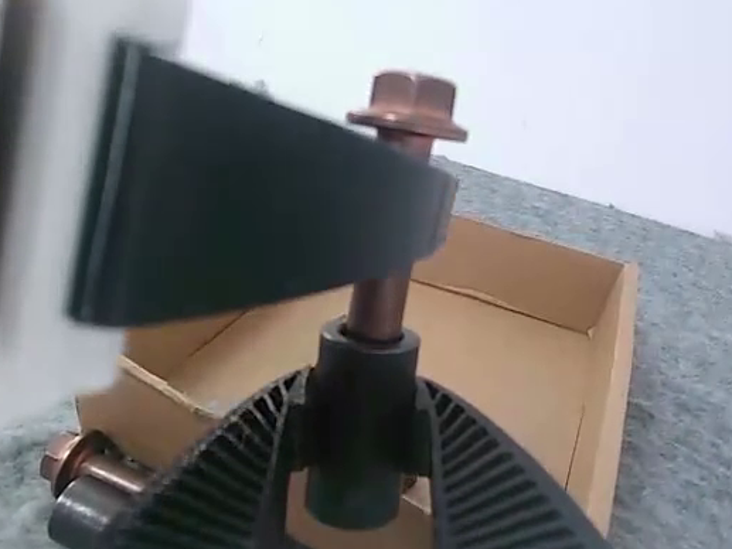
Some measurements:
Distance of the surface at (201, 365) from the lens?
24 centimeters
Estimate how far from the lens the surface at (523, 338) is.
28 centimeters
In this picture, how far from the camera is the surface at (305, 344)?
26 centimeters
